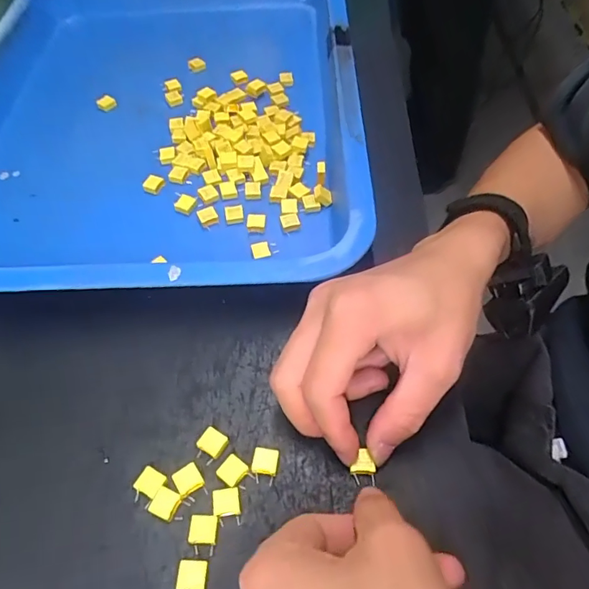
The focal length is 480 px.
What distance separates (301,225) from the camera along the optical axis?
0.349m

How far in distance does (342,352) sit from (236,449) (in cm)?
8.6

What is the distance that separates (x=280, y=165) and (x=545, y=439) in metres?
0.309

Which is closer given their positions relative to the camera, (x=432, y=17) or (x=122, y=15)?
(x=122, y=15)

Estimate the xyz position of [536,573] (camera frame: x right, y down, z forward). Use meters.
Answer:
(0.171, 0.197, 0.340)

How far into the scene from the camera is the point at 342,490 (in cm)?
25.1

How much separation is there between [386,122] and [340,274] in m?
0.943

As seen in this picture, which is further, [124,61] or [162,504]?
[124,61]

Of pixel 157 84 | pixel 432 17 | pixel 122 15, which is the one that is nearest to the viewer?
pixel 122 15

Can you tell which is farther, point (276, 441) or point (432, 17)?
point (432, 17)

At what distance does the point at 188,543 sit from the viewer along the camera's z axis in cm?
23.5

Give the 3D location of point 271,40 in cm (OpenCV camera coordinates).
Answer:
(-3.1, -33.5, 63.4)

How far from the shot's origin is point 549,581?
33.4 centimetres

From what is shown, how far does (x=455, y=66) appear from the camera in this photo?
1096mm

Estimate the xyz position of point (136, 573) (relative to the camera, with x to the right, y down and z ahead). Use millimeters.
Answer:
(-76, 134, 231)

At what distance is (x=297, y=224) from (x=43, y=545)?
9.58 inches

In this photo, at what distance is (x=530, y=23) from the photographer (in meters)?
1.139

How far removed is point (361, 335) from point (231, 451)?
98mm

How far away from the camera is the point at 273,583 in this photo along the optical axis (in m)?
0.176

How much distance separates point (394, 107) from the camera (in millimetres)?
1115

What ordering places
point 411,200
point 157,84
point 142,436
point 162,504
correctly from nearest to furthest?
point 162,504 → point 142,436 → point 157,84 → point 411,200

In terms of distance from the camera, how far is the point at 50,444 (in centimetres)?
27.2

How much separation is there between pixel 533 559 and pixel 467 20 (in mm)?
1034
